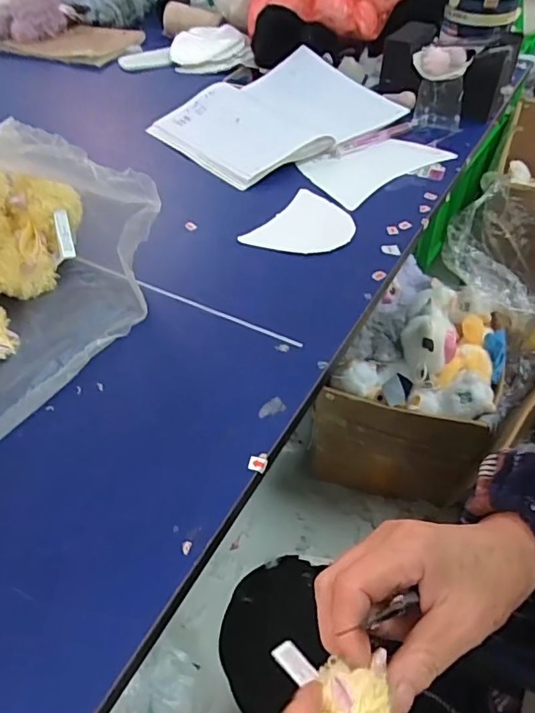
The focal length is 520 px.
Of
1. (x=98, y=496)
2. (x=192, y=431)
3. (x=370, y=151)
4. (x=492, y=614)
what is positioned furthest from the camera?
(x=370, y=151)

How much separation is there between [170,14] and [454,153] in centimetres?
56.3

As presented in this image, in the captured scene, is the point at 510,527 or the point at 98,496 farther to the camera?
the point at 98,496

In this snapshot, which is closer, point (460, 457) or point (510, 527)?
point (510, 527)

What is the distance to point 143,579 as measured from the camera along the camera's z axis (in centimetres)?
27.6

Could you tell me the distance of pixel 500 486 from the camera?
0.991 feet

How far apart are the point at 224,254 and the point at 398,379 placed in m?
0.357

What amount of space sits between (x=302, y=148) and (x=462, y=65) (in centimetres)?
28.1

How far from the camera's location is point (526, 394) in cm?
95.3

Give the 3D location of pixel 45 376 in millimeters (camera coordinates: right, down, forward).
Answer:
(-157, 14, 369)

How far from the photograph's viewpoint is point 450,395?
0.724m

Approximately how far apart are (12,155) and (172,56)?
580 mm

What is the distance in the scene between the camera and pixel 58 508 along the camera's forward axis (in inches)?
11.92

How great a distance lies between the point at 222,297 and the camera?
0.440 m

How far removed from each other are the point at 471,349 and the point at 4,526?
67.2cm

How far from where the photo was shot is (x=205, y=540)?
29.0 centimetres

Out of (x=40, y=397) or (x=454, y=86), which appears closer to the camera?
(x=40, y=397)

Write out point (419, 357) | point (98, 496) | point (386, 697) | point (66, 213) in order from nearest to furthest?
point (386, 697), point (98, 496), point (66, 213), point (419, 357)

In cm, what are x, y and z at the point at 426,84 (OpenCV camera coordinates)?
(20.5, -34.9, 67.1)

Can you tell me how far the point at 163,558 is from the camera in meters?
0.282

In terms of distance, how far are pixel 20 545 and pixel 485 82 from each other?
2.337 ft

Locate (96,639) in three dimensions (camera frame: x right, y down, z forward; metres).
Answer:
(-0.086, 0.143, 0.258)

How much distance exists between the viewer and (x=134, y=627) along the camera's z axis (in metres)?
0.262
